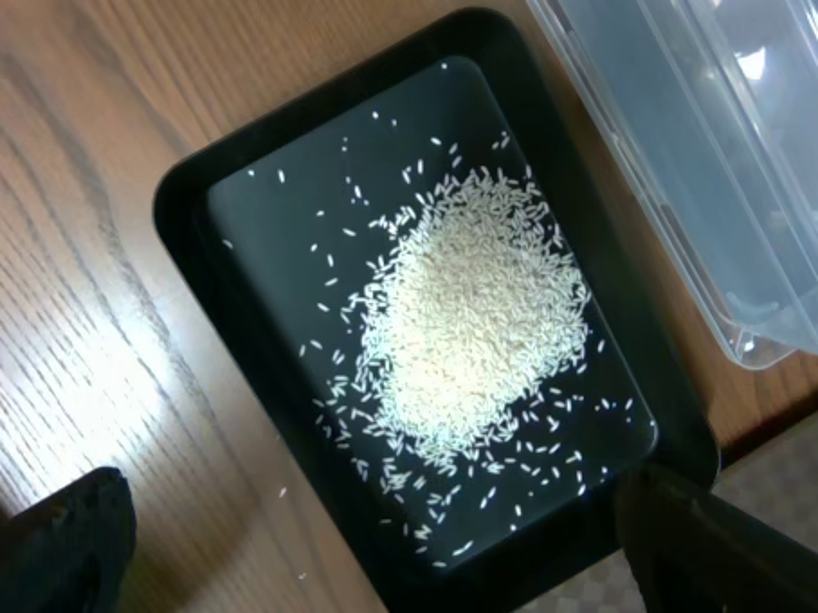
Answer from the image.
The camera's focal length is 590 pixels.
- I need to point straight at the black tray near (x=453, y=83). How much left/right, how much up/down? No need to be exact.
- Right: 42 mm / up: 35 mm
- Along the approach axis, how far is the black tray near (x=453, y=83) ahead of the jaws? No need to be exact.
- 243 mm
